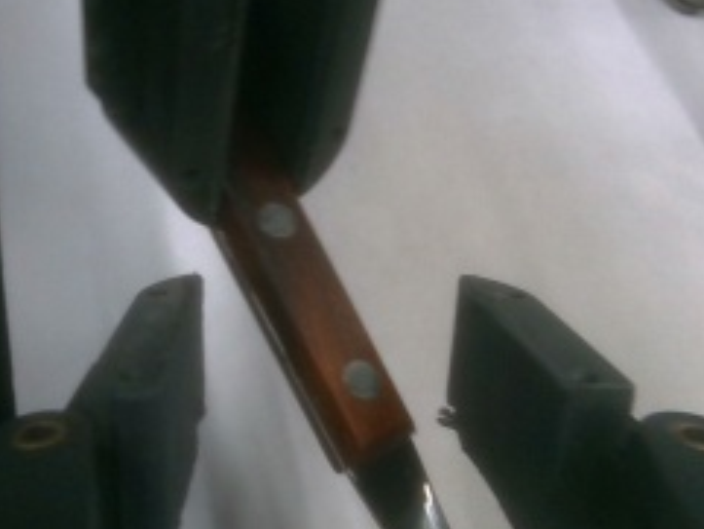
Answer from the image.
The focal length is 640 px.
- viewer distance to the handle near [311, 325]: 7.9 cm
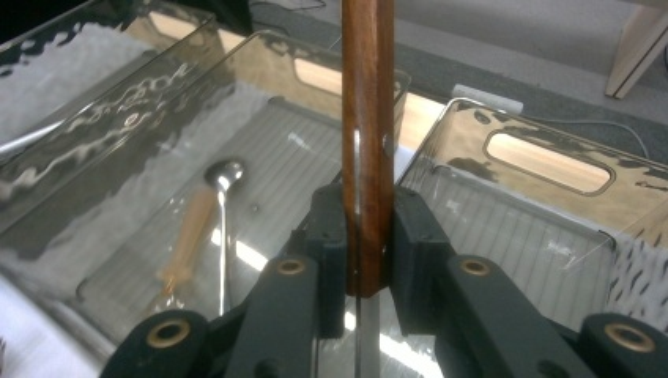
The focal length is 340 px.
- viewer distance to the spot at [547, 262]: 25.4 cm
